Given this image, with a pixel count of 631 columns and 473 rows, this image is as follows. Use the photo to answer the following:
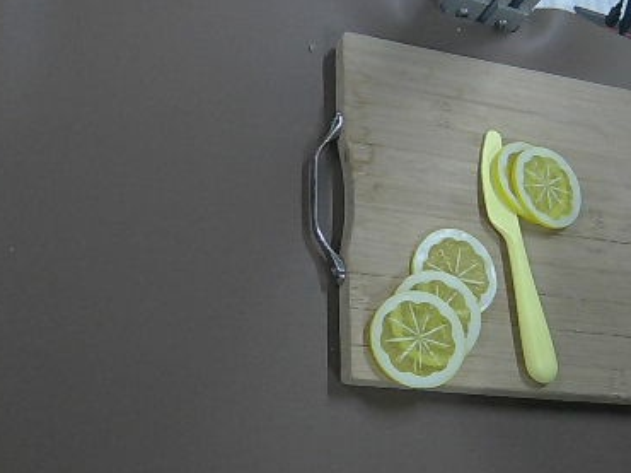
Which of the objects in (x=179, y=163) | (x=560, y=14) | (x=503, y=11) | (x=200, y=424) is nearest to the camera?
(x=200, y=424)

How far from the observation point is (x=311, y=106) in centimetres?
52.9

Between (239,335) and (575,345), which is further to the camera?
(575,345)

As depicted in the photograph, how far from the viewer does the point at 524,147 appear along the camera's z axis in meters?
0.544

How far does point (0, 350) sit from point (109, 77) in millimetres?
179

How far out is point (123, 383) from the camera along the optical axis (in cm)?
42.6

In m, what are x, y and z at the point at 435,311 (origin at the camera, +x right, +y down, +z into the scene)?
(0.072, 0.045, 0.475)

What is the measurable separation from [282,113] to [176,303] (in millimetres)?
148

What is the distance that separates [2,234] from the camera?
43.2cm

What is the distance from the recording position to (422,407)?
1.574ft

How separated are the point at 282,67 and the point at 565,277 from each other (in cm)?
23.5

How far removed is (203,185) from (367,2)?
0.197m

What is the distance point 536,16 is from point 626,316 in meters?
0.244

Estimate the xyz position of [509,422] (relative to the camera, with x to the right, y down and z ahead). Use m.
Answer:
(0.120, 0.116, 0.496)

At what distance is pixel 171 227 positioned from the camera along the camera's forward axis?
0.466 metres

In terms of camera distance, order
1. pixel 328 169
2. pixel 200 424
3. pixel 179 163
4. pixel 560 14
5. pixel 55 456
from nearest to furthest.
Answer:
pixel 55 456
pixel 200 424
pixel 179 163
pixel 328 169
pixel 560 14

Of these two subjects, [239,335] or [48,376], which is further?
[239,335]

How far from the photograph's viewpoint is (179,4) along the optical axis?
20.60 inches

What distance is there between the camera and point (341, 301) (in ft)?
1.564

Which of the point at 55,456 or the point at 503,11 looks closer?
the point at 55,456

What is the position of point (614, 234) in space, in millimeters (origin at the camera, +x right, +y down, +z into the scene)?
(208, -1, 556)

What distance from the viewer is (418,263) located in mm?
490

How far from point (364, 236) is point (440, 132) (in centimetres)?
10.1
